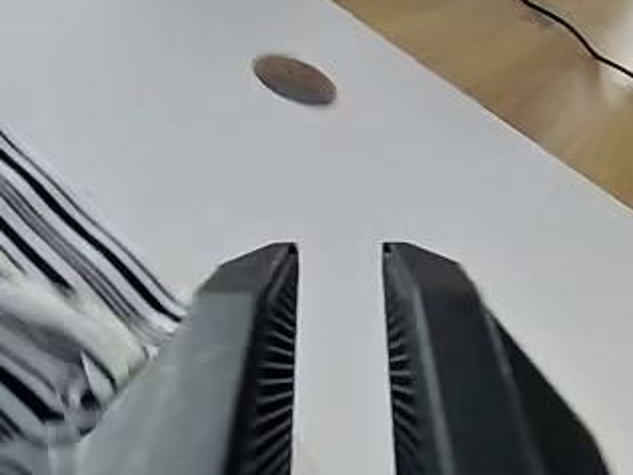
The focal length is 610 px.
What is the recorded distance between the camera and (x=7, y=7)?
0.945 feet

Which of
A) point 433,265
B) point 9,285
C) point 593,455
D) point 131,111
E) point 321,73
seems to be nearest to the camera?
point 593,455

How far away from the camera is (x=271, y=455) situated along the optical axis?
67mm

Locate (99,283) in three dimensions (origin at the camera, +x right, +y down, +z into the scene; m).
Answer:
(-0.069, 0.015, 0.199)

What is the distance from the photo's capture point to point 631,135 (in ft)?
1.625

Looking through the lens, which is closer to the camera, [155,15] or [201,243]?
[201,243]

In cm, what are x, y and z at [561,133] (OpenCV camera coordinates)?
(18.4, -7.8, 44.4)

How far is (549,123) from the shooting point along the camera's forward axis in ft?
1.469

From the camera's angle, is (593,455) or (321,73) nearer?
(593,455)

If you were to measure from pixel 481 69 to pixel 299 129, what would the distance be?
22.6 cm

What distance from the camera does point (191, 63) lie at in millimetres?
314

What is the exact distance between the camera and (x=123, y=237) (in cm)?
21.7

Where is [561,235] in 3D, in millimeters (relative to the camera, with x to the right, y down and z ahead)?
(137, -1, 332)

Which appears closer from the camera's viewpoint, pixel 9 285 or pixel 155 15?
pixel 9 285

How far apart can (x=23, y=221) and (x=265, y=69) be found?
17.1 cm

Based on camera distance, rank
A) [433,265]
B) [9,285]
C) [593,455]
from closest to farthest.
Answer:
[593,455]
[433,265]
[9,285]

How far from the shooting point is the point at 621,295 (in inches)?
12.23

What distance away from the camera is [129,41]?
305 millimetres

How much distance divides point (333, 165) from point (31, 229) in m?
0.141

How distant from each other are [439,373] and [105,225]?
17.6 centimetres

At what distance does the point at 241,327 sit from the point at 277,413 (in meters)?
0.011

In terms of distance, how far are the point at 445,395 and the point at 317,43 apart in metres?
0.354

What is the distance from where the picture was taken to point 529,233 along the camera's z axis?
1.051ft
